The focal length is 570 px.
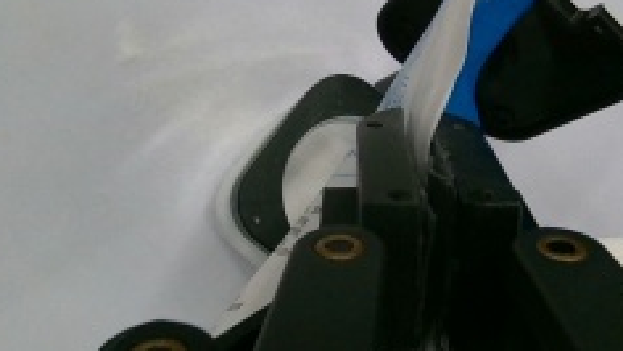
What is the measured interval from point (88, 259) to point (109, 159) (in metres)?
0.045

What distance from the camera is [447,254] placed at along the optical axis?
3.23 inches

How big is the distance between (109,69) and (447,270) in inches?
9.06

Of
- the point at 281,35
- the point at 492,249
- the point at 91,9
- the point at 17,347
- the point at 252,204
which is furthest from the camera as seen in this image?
the point at 281,35

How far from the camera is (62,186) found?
26.1cm

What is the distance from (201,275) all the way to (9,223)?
3.32 inches

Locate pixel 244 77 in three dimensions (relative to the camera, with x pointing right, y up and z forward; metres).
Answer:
(-0.033, 0.050, 0.291)

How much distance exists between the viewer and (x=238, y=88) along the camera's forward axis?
28.9cm

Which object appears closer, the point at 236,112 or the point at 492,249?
the point at 492,249

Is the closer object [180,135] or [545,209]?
[180,135]

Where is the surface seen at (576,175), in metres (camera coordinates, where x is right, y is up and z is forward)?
(0.165, 0.000, 0.344)

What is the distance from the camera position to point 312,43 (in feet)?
0.997

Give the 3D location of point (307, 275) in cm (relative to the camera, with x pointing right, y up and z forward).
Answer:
(0.0, -1.2, 6.8)

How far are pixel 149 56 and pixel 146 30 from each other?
13 millimetres

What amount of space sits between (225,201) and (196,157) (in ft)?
0.084

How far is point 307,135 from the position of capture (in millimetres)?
213

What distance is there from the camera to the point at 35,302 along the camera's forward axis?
0.253 metres

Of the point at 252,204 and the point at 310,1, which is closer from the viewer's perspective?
the point at 252,204

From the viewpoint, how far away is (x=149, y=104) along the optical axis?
27.6 cm

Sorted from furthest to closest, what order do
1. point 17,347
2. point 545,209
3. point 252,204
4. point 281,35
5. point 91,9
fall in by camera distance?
point 545,209 → point 281,35 → point 91,9 → point 17,347 → point 252,204

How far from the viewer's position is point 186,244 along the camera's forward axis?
27.3 centimetres

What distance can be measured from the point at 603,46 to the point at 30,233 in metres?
0.235

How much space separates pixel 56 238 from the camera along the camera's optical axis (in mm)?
258
